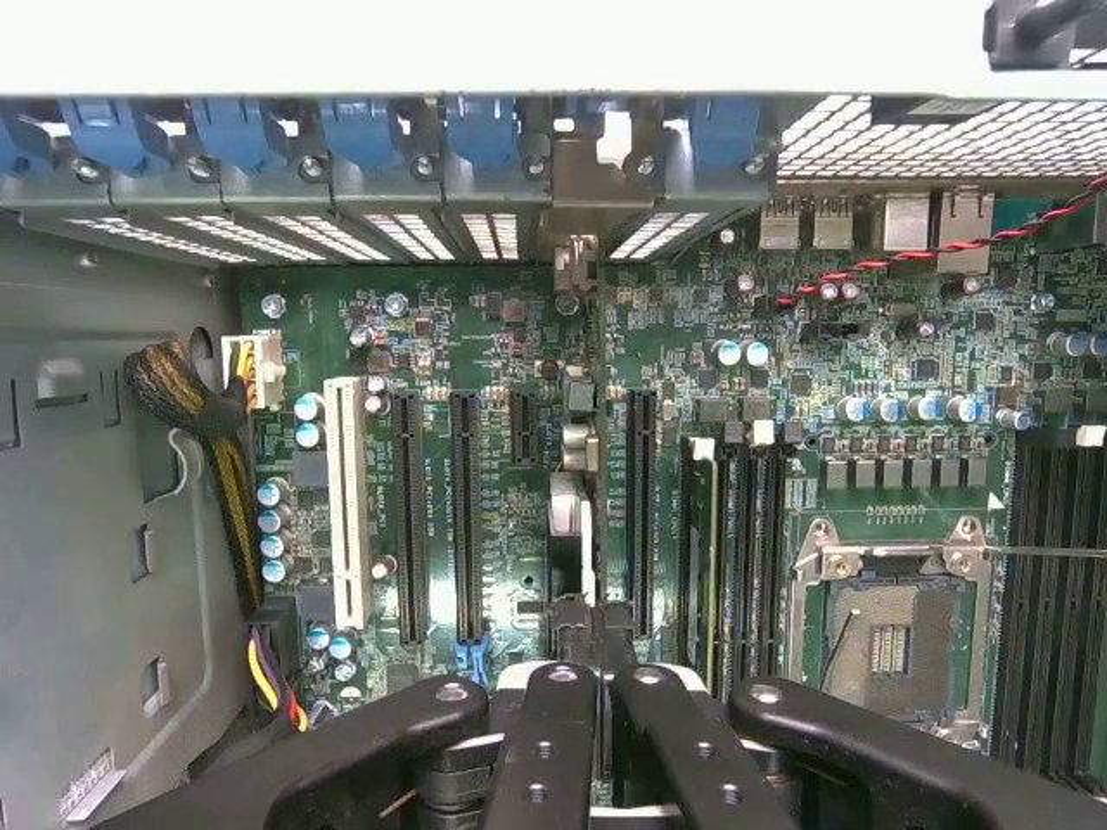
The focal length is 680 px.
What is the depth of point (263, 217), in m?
0.14
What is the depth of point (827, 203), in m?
0.22
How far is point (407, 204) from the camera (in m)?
0.13
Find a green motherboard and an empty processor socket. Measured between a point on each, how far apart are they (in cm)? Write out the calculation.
Green motherboard: pixel (831, 346), depth ≈ 24.1 cm
Empty processor socket: pixel (888, 638), depth ≈ 25.4 cm
Difference across the image ≈ 11.2 cm
Depth difference = 25.4 - 24.1 = 1.3 cm
Distance = sqrt(difference across the image^2 + depth difference^2) = sqrt(11.2^2 + 1.3^2) = 11.3 cm
